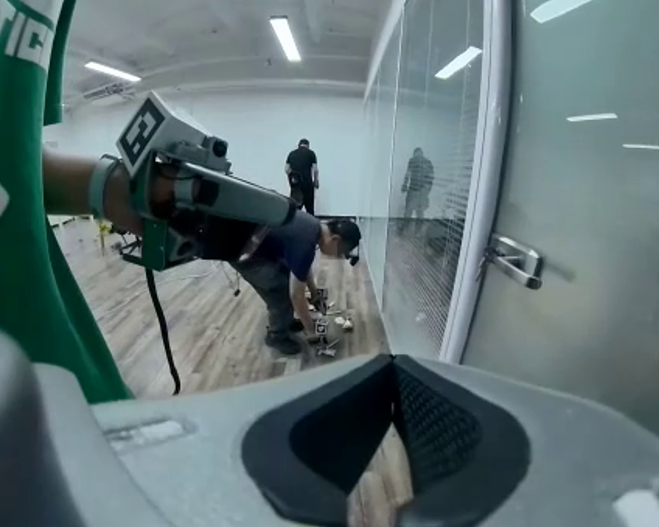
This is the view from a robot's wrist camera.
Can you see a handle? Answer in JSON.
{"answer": true}
